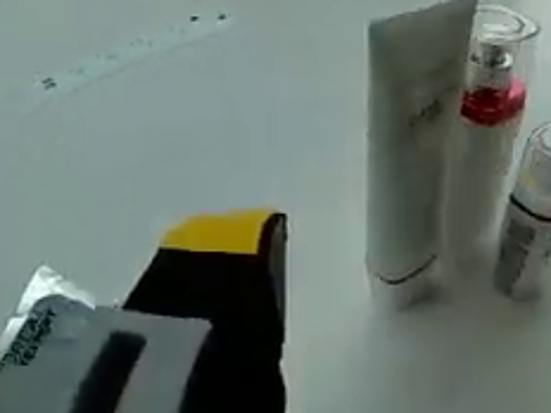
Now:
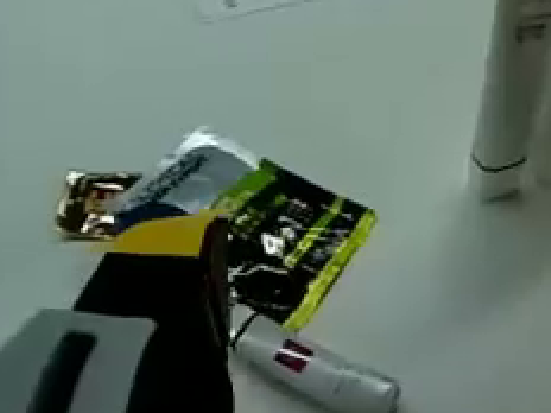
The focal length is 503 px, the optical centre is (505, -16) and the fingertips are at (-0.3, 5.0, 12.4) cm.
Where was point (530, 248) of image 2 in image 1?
[462, 353]
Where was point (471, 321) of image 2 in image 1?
out of view
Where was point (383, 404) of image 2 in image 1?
out of view
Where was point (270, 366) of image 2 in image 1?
out of view
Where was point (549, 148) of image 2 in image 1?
[464, 229]
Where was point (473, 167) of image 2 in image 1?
[375, 280]
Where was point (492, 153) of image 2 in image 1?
[395, 263]
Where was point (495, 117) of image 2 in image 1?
[391, 224]
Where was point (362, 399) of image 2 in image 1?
out of view
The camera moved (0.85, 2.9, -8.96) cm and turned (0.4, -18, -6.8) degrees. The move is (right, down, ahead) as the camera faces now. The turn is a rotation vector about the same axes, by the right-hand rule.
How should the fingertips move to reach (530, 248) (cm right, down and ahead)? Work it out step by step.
Match in image 1: (462, 353)
Lens distortion: too large to triangulate
Estimated depth ≈ 31.1 cm
Right of the camera ≈ 1.7 cm
Down from the camera ≈ 18.1 cm
From the fingertips = (right, down, depth) − fingertips = (1.7, 18.1, 31.1) − (-0.3, 5.0, 12.4) = (2.0, 13.1, 18.7) cm
Is that point where the fingertips would close? no
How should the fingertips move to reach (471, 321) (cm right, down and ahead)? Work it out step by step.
Match in image 1: out of view, so can't triangulate
Estimated depth ≈ 24.8 cm
Right of the camera ≈ -2.0 cm
Down from the camera ≈ 19.9 cm
From the fingertips = (right, down, depth) − fingertips = (-2.0, 19.9, 24.8) − (-0.3, 5.0, 12.4) = (-1.7, 14.9, 12.4) cm
Is that point where the fingertips would close? no
